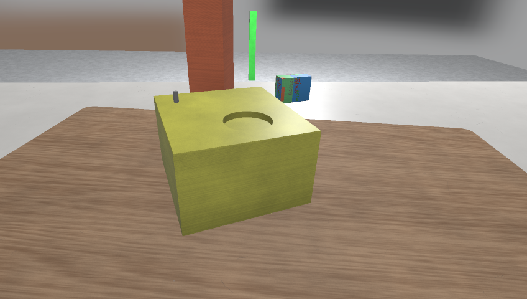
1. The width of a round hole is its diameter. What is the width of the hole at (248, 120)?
4.4 cm
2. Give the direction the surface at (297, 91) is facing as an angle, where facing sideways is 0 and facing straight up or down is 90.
0 deg
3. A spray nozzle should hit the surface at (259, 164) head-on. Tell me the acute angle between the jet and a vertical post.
90 deg
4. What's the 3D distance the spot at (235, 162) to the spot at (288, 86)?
31.9 cm
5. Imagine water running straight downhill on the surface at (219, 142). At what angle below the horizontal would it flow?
0 deg
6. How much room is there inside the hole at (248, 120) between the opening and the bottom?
0.6 cm
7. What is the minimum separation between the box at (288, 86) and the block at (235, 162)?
16.0 cm
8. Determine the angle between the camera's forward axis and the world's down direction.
61 deg
